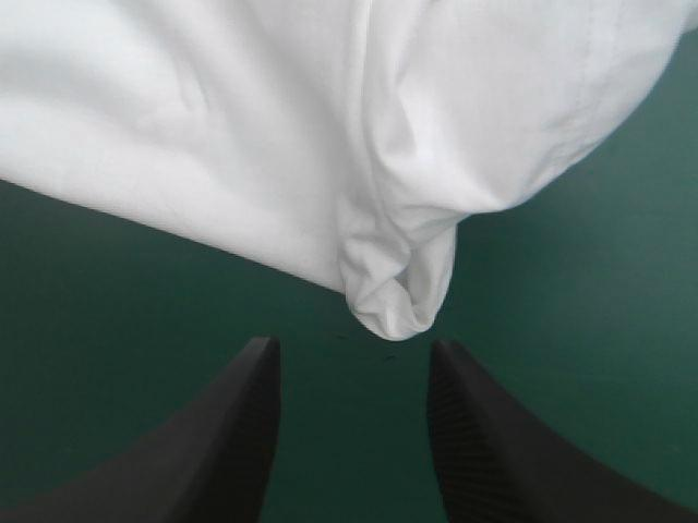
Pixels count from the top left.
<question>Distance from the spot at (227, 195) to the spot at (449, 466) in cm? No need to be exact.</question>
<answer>Approximately 12cm.</answer>
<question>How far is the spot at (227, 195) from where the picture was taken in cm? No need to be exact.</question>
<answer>Approximately 19cm.</answer>
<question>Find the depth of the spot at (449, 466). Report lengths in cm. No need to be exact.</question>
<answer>Approximately 10cm.</answer>
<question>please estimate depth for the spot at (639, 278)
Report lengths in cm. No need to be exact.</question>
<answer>Approximately 18cm.</answer>
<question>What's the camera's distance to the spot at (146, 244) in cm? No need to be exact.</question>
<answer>Approximately 21cm.</answer>
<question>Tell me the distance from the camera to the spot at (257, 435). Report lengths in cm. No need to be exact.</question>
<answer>Approximately 10cm.</answer>
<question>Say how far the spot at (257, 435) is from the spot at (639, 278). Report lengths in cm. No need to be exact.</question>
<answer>Approximately 14cm.</answer>
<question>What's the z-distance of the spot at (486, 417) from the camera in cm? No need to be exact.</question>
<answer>Approximately 9cm.</answer>
